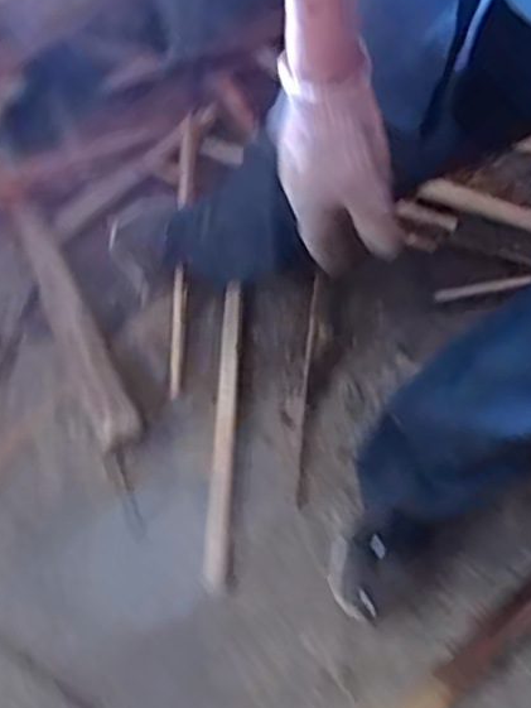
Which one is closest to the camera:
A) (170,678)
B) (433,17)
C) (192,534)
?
(433,17)

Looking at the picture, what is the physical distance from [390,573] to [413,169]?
1.828 ft

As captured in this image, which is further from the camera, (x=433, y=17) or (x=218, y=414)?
(x=218, y=414)

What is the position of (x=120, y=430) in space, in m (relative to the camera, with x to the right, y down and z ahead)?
(-0.207, 0.106, 1.087)

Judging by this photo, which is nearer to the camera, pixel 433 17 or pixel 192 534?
pixel 433 17

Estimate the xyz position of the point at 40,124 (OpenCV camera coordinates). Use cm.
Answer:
(-39.4, -40.2, 130.7)

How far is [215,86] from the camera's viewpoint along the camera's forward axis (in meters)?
1.43

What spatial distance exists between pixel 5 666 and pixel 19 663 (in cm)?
1.6

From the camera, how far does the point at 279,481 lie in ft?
3.63

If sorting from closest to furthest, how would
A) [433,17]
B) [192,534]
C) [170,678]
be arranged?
[433,17] → [170,678] → [192,534]

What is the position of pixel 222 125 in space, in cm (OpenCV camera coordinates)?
(-8.2, -42.4, 140.7)

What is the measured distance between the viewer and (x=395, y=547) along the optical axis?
101.3 cm

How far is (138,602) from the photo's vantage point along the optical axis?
98.7 centimetres

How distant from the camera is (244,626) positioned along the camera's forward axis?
0.99 meters

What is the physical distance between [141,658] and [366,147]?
2.302 feet

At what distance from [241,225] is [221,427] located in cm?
29.7

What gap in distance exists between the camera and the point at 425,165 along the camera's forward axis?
65.6 cm

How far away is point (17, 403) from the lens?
109.8 cm

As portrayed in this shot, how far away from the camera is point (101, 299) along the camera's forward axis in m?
1.21

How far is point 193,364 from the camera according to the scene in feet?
3.79

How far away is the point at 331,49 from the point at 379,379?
781mm

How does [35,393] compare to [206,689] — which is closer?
[206,689]

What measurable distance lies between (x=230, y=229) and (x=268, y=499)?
37.6 centimetres
